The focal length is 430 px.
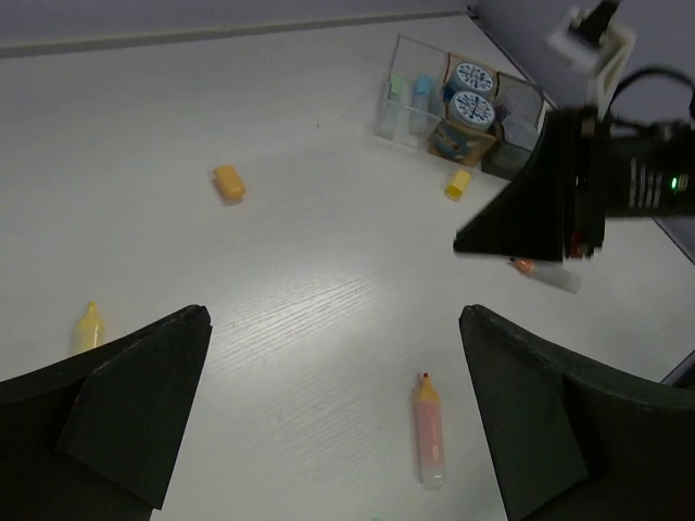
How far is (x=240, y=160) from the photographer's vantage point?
0.504 metres

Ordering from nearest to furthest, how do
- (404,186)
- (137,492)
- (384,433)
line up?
(137,492) → (384,433) → (404,186)

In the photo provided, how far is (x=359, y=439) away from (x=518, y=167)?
1.418 feet

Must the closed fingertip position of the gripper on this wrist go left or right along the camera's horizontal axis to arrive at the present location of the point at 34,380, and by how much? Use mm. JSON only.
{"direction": "left", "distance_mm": 56}

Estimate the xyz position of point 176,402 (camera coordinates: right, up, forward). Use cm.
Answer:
(-5.1, -4.0, 12.4)

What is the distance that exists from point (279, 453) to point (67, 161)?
367 millimetres

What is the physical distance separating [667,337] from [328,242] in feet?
1.548

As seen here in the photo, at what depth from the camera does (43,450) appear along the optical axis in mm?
72

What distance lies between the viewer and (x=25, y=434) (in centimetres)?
6.8

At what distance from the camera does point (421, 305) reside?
1.568 ft

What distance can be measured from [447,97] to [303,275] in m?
0.338

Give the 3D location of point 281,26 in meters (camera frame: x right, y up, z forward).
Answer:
(-0.107, 0.374, 0.657)

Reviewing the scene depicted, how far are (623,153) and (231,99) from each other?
45.8 centimetres

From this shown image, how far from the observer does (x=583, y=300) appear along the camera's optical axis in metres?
0.552

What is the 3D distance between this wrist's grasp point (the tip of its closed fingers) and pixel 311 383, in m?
0.271

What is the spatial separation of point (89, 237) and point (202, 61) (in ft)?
0.978

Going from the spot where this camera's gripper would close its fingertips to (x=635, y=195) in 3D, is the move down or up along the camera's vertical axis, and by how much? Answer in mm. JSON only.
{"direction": "up", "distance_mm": 60}

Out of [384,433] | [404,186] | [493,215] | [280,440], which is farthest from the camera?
[404,186]

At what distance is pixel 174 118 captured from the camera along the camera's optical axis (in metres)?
0.506

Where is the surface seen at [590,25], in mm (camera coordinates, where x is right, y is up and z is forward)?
(140, 141, 245)

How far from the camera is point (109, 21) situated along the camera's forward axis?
0.543 m

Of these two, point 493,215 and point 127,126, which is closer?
point 493,215

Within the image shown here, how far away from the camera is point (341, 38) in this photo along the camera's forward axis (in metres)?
0.676

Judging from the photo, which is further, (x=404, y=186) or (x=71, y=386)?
(x=404, y=186)

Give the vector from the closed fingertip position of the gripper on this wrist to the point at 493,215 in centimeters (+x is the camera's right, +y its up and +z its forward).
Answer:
(10.8, 5.3, 15.2)

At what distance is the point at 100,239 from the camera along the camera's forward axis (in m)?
0.410

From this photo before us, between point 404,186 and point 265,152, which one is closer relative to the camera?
point 265,152
